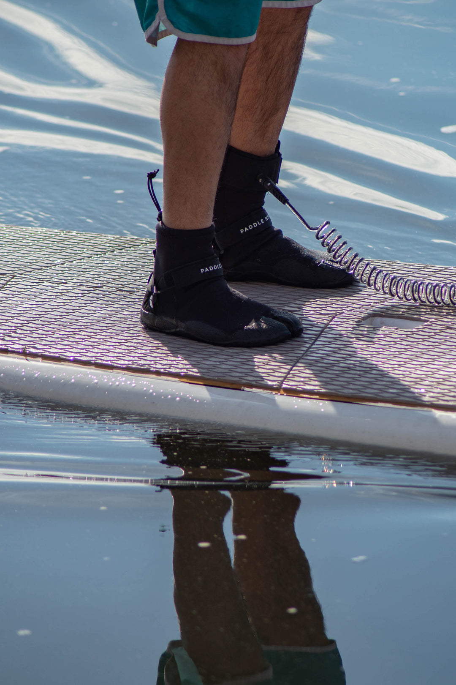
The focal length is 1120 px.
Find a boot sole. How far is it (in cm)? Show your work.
Pixel: (189, 335)
Opposite edges: (141, 323), (298, 335)
Apparent size = sqrt((298 - 141)^2 + (335 - 323)^2) = 157 px
Physical size: about 26.6 cm
Depth = focal length * physical size / apparent size = 1120 * 26.6 / 157 = 189.8 cm
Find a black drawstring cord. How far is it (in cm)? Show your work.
Pixel: (153, 192)
Opposite edges: (150, 171), (159, 220)
Apparent size = sqrt((159 - 150)^2 + (220 - 171)^2) = 50 px
Physical size: about 9.1 cm
Depth = focal length * physical size / apparent size = 1120 * 9.1 / 50 = 203.8 cm
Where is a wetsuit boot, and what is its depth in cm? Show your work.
Pixel: (205, 296)
Opposite edges: (155, 262), (280, 342)
Apparent size = sqrt((280 - 155)^2 + (342 - 262)^2) = 148 px
Physical size: about 24.9 cm
Depth = focal length * physical size / apparent size = 1120 * 24.9 / 148 = 188.4 cm
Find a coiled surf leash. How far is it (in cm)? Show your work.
Pixel: (367, 268)
Opposite edges: (256, 177), (455, 305)
Apparent size = sqrt((455 - 256)^2 + (305 - 177)^2) = 237 px
Physical size: about 44.5 cm
Depth = focal length * physical size / apparent size = 1120 * 44.5 / 237 = 210.3 cm
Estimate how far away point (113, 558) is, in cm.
139.2
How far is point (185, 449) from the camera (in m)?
1.607
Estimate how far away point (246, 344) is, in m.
1.828
